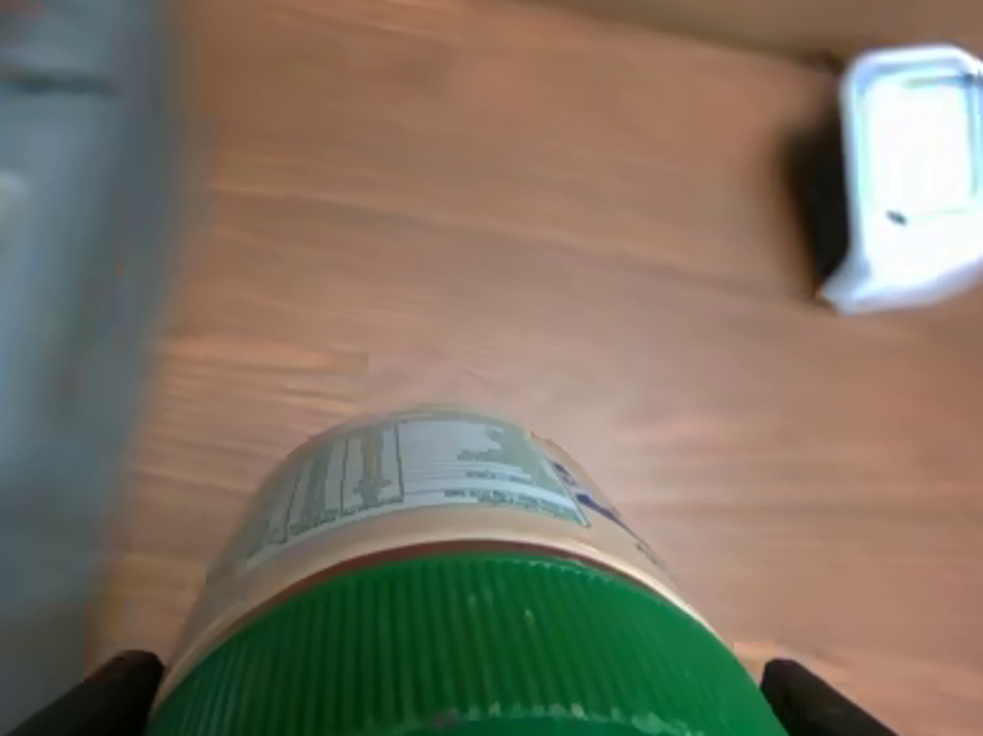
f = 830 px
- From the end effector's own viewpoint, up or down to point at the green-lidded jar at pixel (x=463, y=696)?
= up
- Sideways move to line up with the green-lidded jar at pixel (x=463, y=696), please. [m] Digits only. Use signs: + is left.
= -0.002
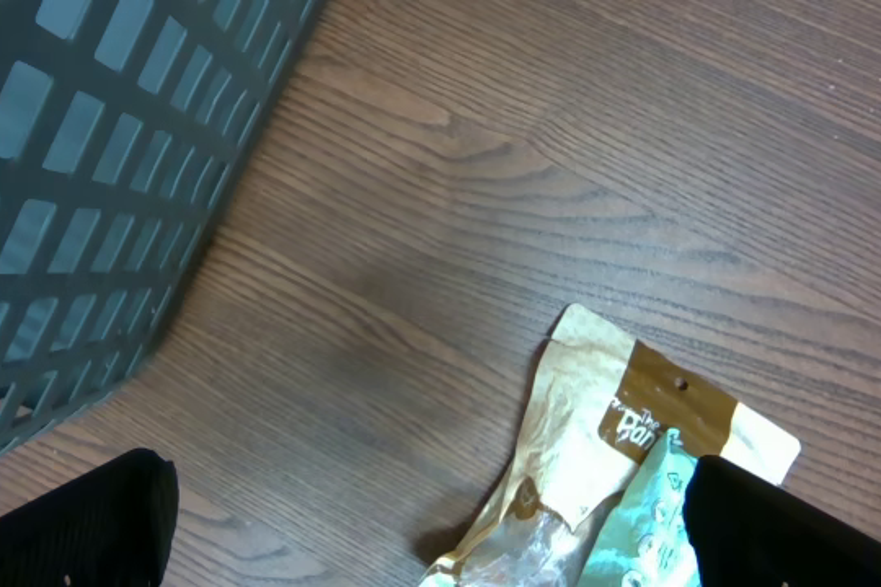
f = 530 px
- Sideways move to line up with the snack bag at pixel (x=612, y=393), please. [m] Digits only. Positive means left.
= -0.104
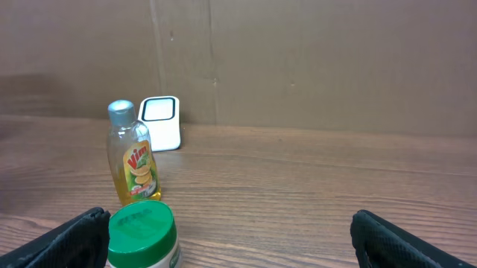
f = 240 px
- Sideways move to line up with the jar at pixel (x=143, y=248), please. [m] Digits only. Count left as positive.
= +0.081
